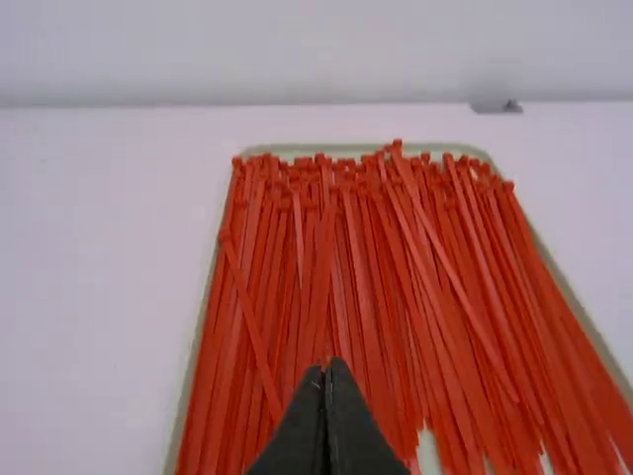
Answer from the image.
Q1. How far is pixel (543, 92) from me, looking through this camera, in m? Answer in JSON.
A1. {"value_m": 0.535}

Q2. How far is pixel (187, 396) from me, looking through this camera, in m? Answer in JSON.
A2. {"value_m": 0.226}

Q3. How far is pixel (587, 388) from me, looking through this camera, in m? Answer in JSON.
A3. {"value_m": 0.230}

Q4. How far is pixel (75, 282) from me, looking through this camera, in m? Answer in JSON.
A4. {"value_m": 0.289}

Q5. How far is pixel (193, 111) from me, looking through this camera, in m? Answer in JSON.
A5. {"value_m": 0.491}

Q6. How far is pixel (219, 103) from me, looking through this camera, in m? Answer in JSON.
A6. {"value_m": 0.523}

